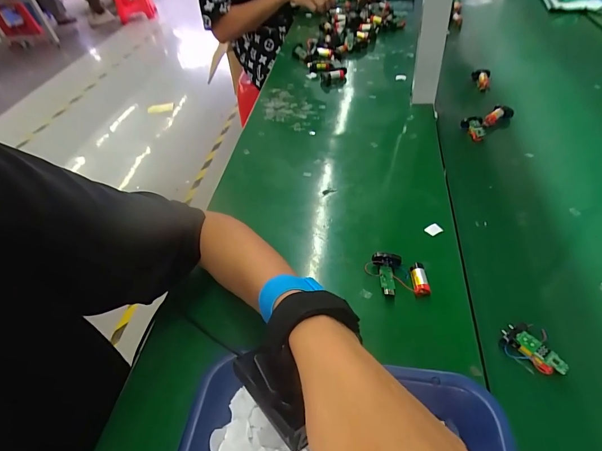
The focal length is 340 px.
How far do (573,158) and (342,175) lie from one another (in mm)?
347

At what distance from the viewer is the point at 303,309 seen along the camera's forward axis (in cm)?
20.9

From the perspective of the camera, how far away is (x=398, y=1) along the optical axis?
3.427 ft

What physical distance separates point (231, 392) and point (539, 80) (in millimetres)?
786

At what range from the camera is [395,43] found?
853 millimetres

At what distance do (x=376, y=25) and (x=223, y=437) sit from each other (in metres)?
0.94

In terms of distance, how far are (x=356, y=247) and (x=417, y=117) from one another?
31.6 cm

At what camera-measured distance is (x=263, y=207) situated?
1.604 ft

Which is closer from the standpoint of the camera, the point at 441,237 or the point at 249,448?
the point at 249,448

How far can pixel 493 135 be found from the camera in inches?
22.84

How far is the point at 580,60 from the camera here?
71.8cm

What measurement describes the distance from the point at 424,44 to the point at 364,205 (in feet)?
1.06

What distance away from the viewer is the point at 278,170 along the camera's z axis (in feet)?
1.77

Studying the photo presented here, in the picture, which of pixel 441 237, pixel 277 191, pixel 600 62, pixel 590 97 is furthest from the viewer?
pixel 600 62

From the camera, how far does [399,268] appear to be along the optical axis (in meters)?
0.40

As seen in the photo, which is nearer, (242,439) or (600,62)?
(242,439)

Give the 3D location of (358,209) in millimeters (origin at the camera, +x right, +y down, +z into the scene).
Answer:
(78, -22, 464)

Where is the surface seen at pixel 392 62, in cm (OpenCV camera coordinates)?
(20.9, -37.3, 78.4)

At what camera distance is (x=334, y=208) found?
47.5cm

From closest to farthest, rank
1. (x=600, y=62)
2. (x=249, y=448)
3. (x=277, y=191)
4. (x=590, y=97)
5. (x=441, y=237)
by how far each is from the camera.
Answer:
(x=249, y=448)
(x=441, y=237)
(x=277, y=191)
(x=590, y=97)
(x=600, y=62)

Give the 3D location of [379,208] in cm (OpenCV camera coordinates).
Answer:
(10.9, -2.4, 47.4)

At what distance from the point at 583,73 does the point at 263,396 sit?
0.85 m
